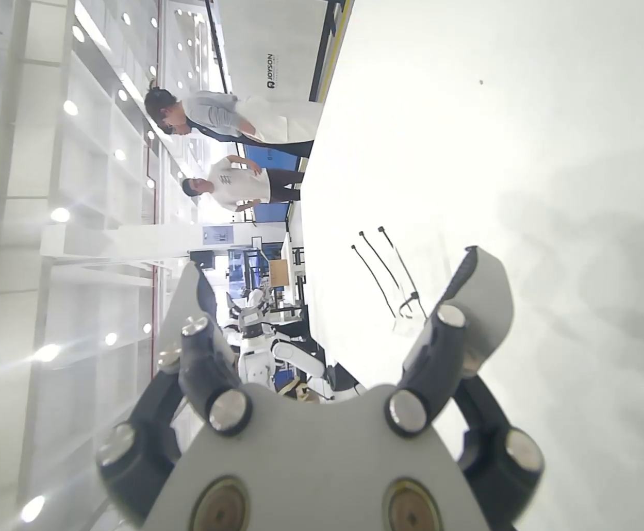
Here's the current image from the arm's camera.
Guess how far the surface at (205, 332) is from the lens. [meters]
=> 0.082 meters
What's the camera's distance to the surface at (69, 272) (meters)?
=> 3.322 meters
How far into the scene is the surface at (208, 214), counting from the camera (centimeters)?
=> 520.4 centimeters
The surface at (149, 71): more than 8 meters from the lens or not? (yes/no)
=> No
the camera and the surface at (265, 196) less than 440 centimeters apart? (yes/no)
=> Yes
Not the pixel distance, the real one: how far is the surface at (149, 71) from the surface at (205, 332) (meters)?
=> 6.004 meters
